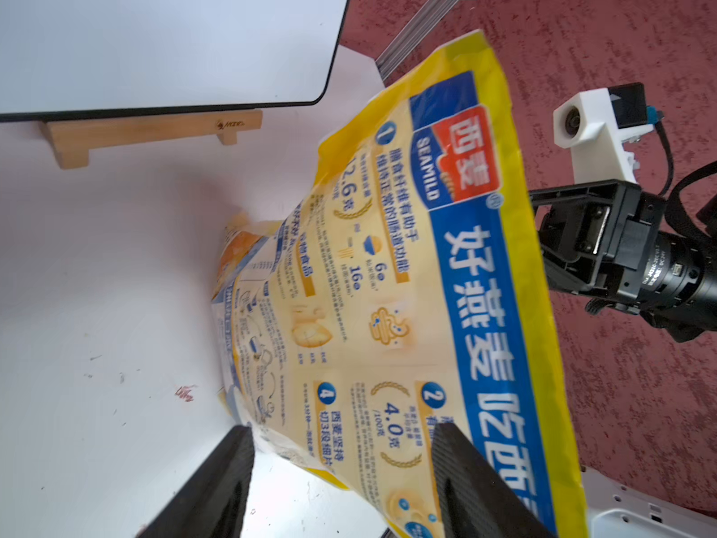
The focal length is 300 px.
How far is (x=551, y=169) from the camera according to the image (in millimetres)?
591

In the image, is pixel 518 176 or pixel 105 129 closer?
pixel 518 176

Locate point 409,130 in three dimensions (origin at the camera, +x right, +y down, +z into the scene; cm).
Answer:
(2.4, -6.3, 14.7)

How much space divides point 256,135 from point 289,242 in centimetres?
27.7

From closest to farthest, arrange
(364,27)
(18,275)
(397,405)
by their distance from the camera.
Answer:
(397,405)
(18,275)
(364,27)

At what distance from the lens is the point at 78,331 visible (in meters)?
0.22

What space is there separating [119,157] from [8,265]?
123 mm

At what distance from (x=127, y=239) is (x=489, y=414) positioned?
0.31 m

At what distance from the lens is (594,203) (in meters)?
0.20

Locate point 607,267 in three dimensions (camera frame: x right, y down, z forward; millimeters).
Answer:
(158, -1, 201)

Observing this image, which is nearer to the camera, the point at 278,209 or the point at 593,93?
the point at 593,93

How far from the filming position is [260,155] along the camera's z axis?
39.3 centimetres

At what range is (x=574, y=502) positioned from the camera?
129 millimetres

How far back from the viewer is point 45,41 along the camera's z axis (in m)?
0.18

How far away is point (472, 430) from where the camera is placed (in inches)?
5.79

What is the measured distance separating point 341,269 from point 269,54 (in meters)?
0.27

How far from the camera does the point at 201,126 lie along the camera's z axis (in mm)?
287

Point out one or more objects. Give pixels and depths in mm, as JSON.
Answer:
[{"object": "wooden stand", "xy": [148, 133], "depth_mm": 252}]
